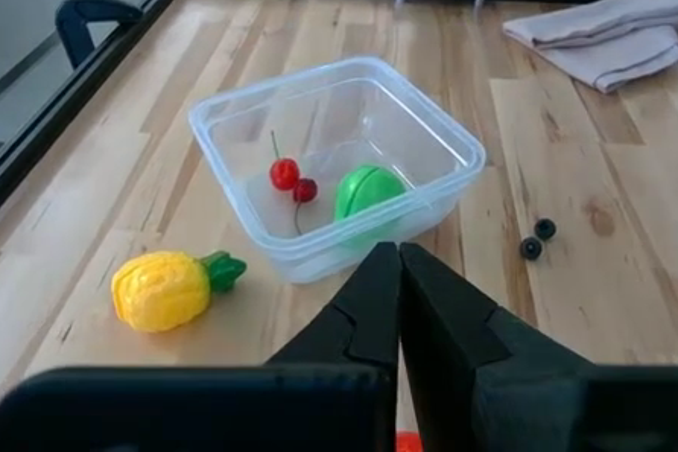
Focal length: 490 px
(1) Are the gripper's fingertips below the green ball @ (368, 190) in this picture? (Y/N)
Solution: Y.
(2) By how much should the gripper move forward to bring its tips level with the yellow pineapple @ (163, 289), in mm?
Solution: About 153 millimeters.
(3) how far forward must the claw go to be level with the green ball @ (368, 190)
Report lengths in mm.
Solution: The green ball @ (368, 190) is 219 millimeters ahead.
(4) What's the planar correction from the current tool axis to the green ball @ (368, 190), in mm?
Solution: In the gripper's own frame, pointing the fingers straight at the green ball @ (368, 190) calls for a shift of 6 millimeters to the left and 65 millimeters down.
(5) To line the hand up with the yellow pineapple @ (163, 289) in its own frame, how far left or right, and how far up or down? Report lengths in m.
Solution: Move the gripper 0.127 meters to the left and 0.102 meters down.
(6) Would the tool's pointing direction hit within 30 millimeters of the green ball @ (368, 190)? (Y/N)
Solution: N
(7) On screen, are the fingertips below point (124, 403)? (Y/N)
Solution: N.
